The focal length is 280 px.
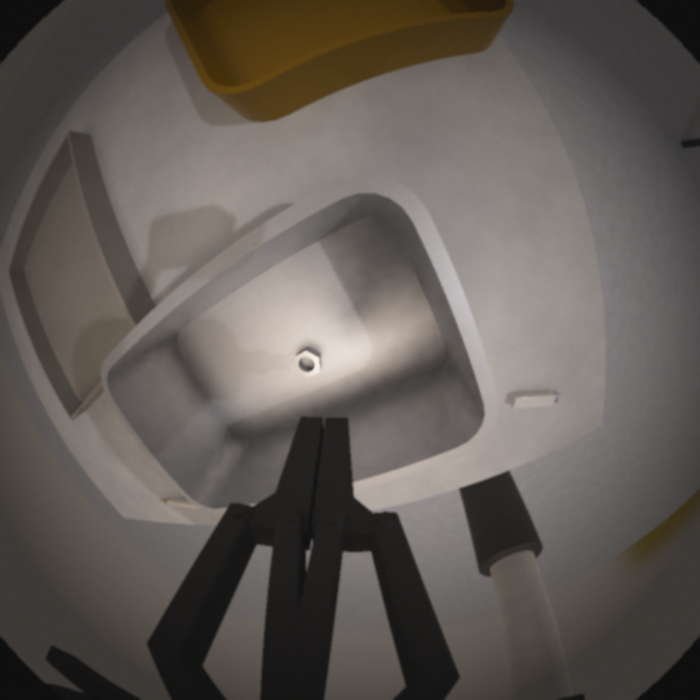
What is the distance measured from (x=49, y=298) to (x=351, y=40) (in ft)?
1.261

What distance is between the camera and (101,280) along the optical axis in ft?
0.580

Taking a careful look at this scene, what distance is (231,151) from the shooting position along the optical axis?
141 millimetres

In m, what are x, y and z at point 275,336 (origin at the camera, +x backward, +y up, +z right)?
(-0.180, 0.009, -0.049)

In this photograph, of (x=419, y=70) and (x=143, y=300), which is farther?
(x=143, y=300)

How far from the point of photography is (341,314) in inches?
6.74

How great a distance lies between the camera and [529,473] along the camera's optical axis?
1298 mm

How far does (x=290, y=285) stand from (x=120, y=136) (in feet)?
0.715

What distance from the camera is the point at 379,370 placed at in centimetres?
18.2

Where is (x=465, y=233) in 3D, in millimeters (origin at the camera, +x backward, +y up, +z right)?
(-149, 70, 69)

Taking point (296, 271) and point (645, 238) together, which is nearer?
point (296, 271)

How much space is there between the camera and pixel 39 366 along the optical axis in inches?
9.36

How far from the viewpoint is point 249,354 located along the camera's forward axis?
0.613ft

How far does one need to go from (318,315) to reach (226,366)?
0.081 meters

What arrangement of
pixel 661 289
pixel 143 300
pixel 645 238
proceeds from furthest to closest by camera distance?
pixel 661 289 > pixel 645 238 > pixel 143 300

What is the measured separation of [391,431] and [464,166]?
160 millimetres

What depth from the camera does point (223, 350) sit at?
0.617 feet
